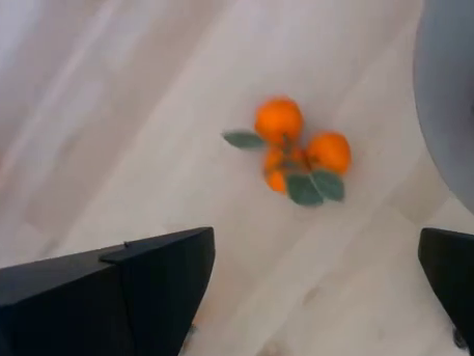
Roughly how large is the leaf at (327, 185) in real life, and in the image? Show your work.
Actual size: about 2.5 cm
Edges: (314, 185), (343, 185)
Size in pixels = 343 - 314 = 29 px
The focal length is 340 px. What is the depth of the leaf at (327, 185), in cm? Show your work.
Distance = focal length * actual size / size in pixels = 340 * 2.5 / 29 = 29.3 cm
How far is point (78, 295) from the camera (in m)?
0.053
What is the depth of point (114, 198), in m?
0.326
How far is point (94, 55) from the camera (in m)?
0.309
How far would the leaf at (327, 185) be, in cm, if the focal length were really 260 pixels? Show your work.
Distance = focal length * actual size / size in pixels = 260 * 2.5 / 29 = 22.4 cm
